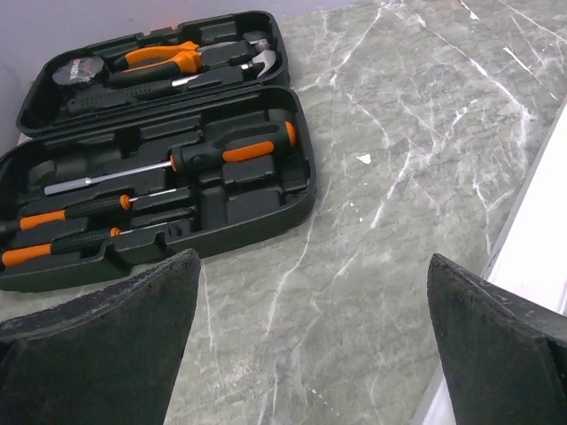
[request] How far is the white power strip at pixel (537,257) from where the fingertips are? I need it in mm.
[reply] About 95 mm.
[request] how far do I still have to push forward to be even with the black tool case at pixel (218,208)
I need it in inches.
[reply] About 4.0 in.
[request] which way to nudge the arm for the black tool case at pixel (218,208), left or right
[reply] Left.
